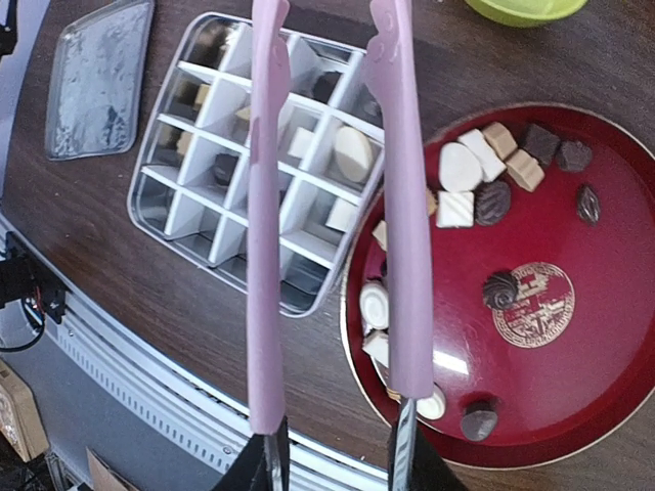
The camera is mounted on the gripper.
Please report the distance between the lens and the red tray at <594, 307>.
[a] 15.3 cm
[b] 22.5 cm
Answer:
b
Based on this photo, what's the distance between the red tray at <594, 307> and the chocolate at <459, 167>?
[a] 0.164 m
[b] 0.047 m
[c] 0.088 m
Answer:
a
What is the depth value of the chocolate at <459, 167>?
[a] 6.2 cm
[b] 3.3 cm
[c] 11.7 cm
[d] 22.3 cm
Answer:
d
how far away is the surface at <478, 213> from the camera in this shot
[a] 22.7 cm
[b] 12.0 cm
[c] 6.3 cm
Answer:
a
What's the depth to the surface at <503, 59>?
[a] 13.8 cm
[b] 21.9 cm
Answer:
b
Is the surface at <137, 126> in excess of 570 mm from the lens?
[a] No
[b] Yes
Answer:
a
